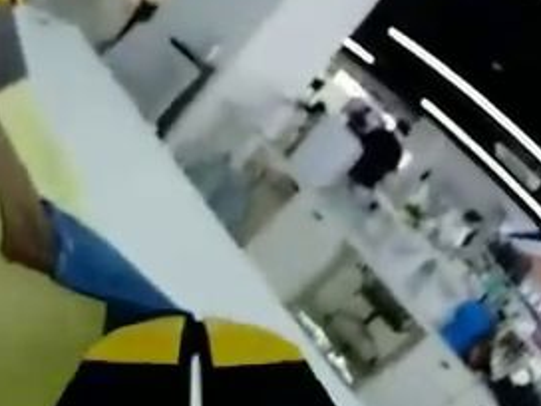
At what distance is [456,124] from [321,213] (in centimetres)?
539.0

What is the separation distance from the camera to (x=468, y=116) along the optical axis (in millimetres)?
6282

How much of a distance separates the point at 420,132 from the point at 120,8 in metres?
5.54

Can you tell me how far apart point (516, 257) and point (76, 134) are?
5687 mm

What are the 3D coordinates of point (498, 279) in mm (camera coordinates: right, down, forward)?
(3239, 1180, 5318)

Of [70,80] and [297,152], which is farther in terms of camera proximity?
[297,152]

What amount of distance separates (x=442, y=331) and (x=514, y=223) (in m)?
5.39

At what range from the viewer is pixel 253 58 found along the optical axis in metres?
2.93

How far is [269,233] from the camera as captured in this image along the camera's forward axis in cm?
265.8

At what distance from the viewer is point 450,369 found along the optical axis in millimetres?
2060

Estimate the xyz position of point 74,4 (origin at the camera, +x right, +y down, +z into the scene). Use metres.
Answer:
(-2.918, -2.963, 5.378)

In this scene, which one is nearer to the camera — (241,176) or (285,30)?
(285,30)

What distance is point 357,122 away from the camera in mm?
5293

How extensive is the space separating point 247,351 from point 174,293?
2.670ft

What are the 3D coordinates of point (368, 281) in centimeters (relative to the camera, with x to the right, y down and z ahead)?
(80.2, 64.5, 333.0)

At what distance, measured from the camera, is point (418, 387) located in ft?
6.92

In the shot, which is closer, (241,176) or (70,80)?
(70,80)

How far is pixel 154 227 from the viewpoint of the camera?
1.01m

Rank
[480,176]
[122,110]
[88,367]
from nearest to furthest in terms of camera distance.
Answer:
[88,367], [122,110], [480,176]

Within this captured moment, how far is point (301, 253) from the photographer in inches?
101.74

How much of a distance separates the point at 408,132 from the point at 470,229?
233.1cm

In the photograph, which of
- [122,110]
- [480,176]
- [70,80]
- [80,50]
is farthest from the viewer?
[480,176]

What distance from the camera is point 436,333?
218.8 centimetres
